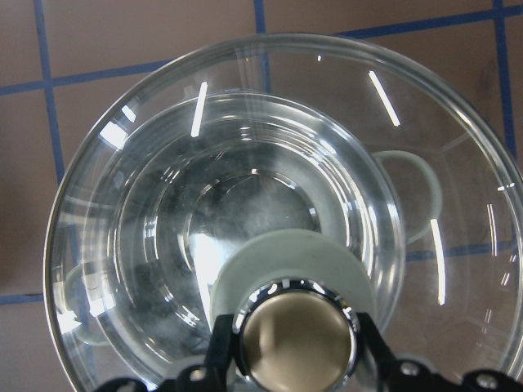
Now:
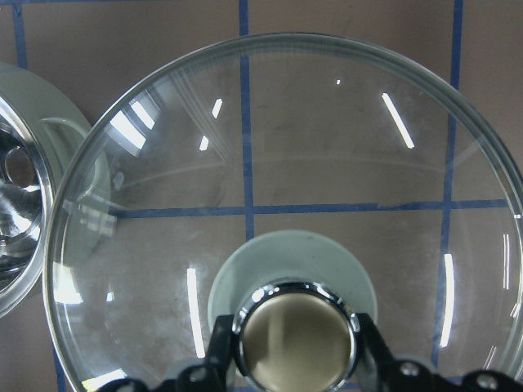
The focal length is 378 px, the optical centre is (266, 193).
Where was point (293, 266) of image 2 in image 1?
moved
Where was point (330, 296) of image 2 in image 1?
moved
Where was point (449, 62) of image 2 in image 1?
out of view
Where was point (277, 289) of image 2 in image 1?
moved
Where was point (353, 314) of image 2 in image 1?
moved
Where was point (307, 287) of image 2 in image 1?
moved
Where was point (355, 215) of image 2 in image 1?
out of view
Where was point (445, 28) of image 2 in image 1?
out of view
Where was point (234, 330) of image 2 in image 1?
moved
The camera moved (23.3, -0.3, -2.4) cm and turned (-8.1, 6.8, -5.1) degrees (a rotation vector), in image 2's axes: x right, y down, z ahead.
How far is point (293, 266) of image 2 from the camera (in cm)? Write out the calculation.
In image 1: it moved, so can't triangulate
Depth by eye ≈ 15.8 cm
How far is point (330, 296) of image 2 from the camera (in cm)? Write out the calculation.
In image 1: it moved, so can't triangulate
Depth by eye ≈ 13.8 cm
